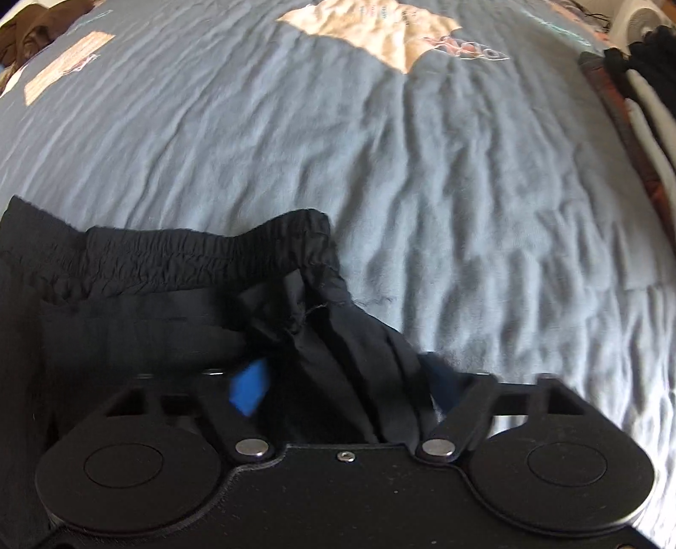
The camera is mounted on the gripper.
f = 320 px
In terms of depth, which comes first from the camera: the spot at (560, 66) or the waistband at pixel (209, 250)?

waistband at pixel (209, 250)

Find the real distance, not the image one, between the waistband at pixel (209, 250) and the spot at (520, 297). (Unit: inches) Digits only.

6.7

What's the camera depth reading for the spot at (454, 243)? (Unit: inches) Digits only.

6.9

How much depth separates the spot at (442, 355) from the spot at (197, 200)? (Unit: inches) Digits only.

1.3

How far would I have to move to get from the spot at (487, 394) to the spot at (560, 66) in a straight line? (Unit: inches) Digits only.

18.5

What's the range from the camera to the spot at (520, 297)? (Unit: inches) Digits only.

6.3

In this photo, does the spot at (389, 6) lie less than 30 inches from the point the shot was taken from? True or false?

true

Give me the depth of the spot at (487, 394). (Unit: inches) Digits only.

3.1

